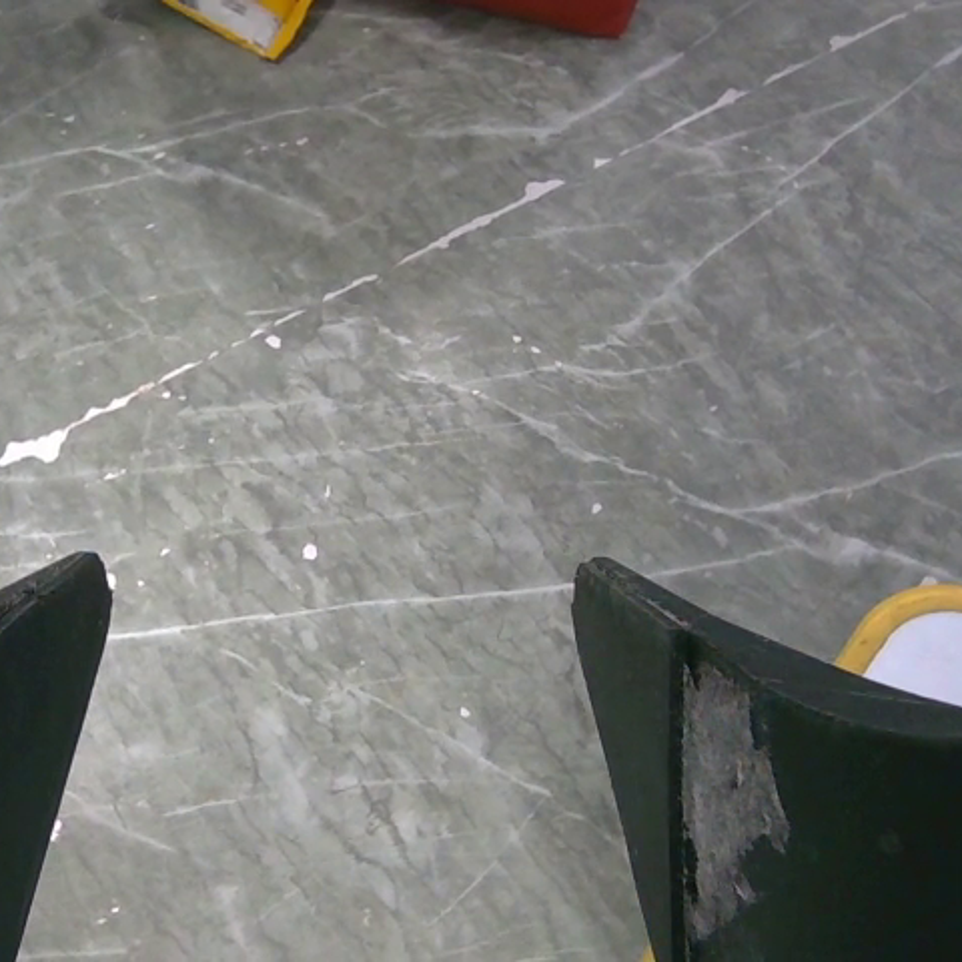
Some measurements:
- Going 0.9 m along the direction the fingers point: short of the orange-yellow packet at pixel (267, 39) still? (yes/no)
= no
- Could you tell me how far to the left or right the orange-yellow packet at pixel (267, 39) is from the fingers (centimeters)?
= 5.9 left
